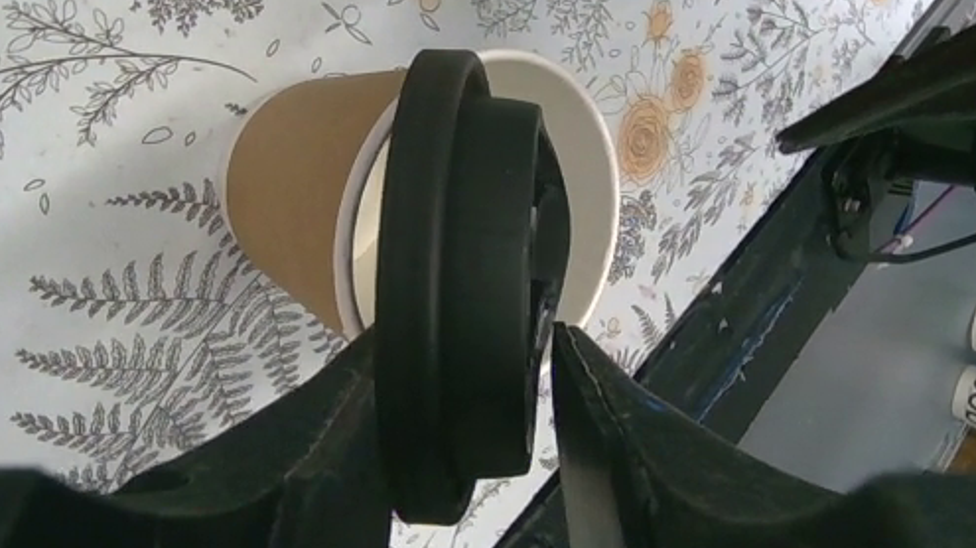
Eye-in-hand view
Q1. If the takeout coffee cup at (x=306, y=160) is to end up where the lid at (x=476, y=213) is now, must it go right or left in the camera view?
(1) left (2) right
A1. 2

Q2. An arrow in the image starts at the lid and ends at the takeout coffee cup. Ignoring vertical movement, which way does it point, right or left?
(1) right (2) left
A2. 2

